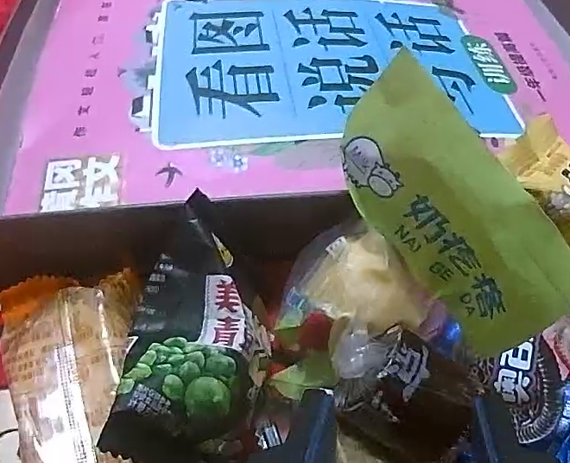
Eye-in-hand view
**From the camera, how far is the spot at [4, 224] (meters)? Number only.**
0.143

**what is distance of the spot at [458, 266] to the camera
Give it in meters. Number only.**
0.125

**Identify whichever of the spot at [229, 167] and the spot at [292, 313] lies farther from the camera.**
spot at [229, 167]

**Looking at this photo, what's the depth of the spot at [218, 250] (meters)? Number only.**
0.138

